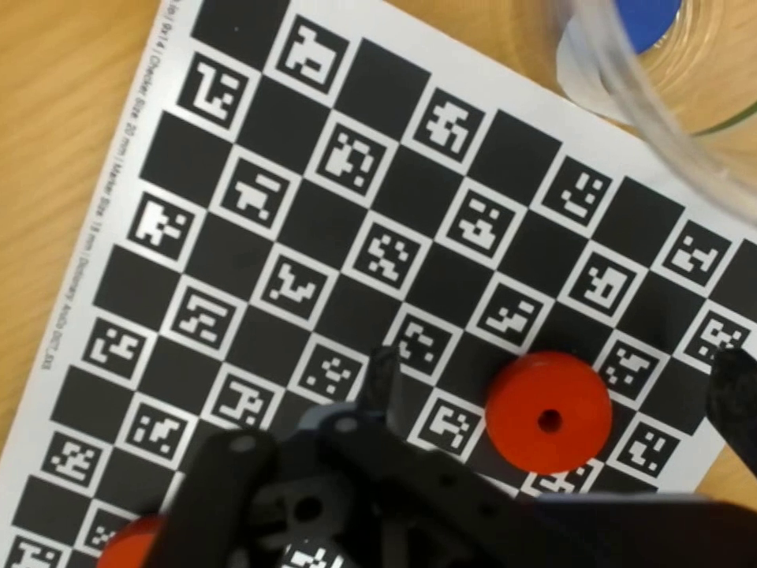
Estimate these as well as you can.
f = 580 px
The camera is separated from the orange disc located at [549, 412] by 17.3 cm.
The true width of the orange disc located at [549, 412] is 3.7 cm.
